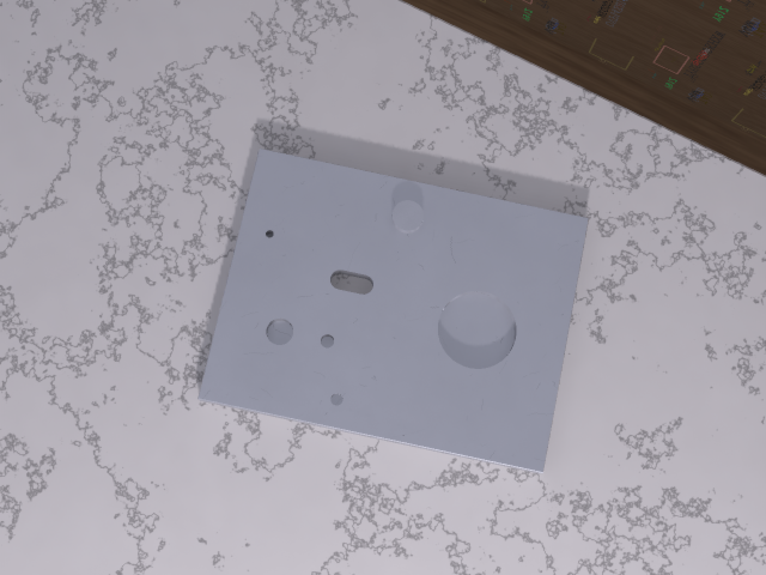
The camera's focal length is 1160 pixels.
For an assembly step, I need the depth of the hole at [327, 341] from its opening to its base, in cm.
0.7
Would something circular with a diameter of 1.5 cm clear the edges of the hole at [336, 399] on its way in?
No
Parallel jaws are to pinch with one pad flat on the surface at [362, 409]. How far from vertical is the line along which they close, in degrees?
0
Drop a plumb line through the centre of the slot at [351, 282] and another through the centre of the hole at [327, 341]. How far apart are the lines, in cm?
3.8
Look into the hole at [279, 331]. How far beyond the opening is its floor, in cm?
0.8
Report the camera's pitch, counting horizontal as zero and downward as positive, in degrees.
78
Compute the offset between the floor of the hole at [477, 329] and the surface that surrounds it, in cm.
0.8
